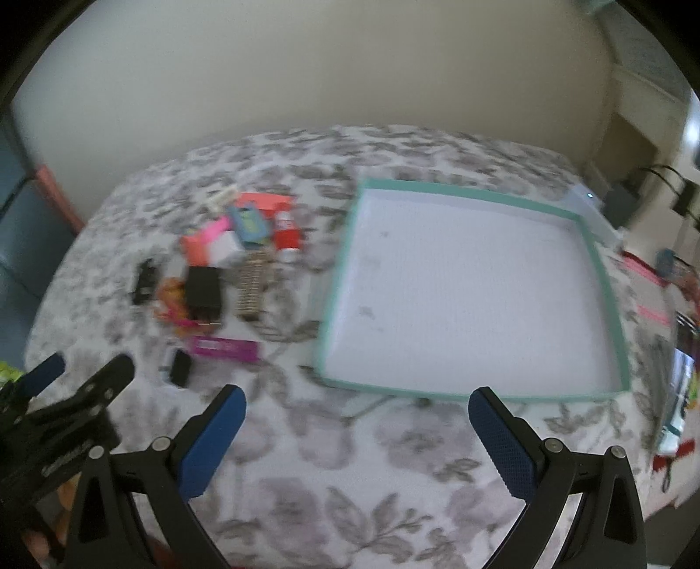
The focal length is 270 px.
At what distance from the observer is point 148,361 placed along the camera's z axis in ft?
0.786

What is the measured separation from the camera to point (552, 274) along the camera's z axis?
0.779 feet

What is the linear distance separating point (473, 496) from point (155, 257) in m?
0.488

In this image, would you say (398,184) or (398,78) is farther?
(398,78)

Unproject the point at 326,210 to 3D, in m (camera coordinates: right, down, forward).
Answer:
(-0.035, -0.122, 0.318)

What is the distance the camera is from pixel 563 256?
24.8cm

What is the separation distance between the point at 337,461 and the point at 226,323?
0.171m

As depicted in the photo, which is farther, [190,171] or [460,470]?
[190,171]

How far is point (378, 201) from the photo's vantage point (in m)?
0.310

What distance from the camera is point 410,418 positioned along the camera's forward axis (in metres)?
0.193

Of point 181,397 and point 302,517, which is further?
point 181,397

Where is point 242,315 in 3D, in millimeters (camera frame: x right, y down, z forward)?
(-107, 7, 242)

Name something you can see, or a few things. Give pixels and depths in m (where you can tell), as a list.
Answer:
- cloth-covered table (376,490): 0.167 m
- shallow teal-rimmed tray (606,285)

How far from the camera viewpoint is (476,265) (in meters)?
0.252

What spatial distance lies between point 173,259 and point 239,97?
0.425 metres

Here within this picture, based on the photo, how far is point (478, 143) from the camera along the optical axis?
384mm

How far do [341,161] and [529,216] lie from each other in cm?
28.6

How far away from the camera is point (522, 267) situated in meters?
0.245
